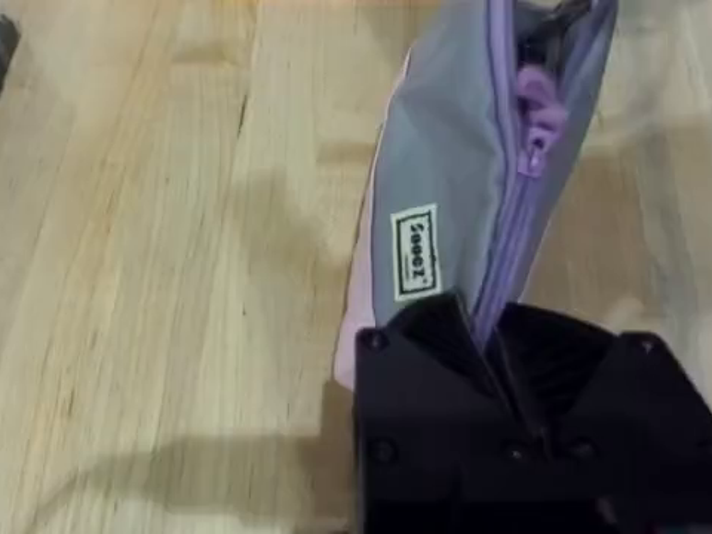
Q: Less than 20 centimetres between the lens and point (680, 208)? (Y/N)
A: N
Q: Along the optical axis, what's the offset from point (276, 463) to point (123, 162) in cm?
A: about 5 centimetres
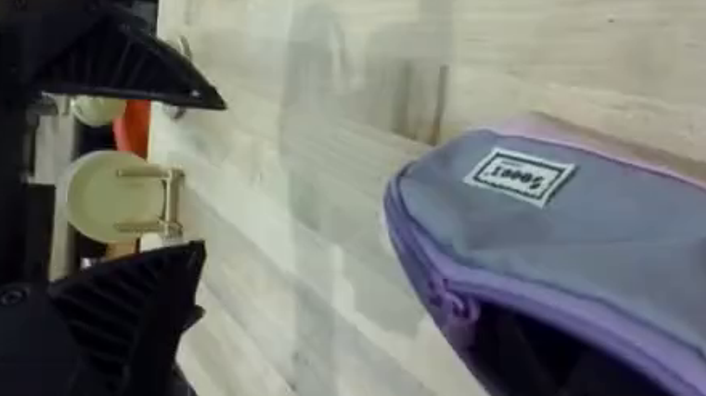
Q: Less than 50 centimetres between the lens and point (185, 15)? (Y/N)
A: N
